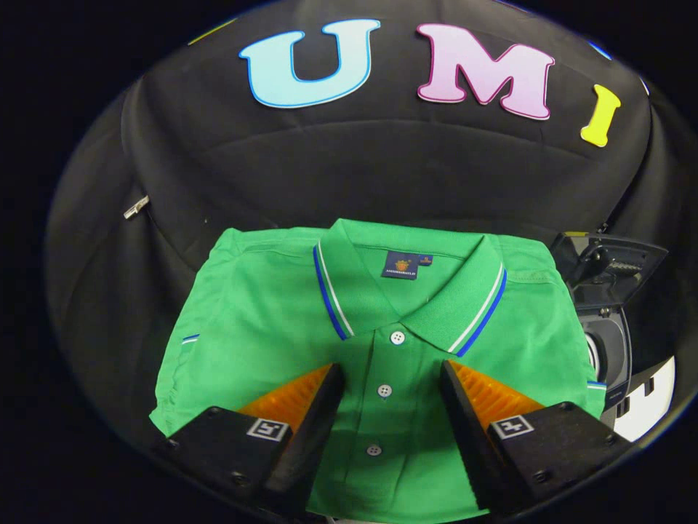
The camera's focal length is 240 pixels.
[request] How far is the folded green polo shirt seen at <270, 320> from me, looking through this camera? Round it.
[reply] Approximately 18 centimetres.
[request] Is it the case that pixel <539, 310> lies farther from the camera than pixel <446, 140>? True or false?
[reply] false
[request] What's the distance from my viewpoint to pixel <356, 446>? Round it.
[reply] About 10 centimetres.
[request] How long would a straight line from pixel <539, 310> to the folded green polo shirt seen at <270, 320> be? Round it.
[reply] They're about 21 centimetres apart.
[request] Is pixel <558, 180> farther from the camera than pixel <337, 343>, or is it the other way around?
[reply] Pixel <558, 180> is further.
